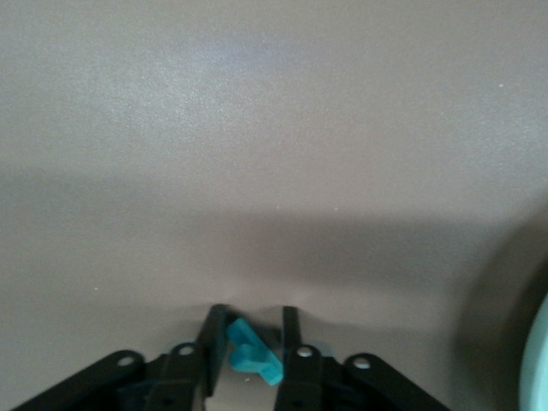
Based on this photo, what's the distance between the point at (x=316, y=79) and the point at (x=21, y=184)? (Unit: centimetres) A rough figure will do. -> roughly 15 cm
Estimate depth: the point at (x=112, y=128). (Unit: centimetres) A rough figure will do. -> Looks like 15 cm.
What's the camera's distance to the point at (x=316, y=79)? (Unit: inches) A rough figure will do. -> Approximately 6 in.
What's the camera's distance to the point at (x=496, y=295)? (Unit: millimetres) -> Looks like 151 mm.
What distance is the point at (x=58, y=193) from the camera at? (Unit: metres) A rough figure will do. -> The depth is 0.16 m.
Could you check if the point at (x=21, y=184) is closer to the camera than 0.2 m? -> yes
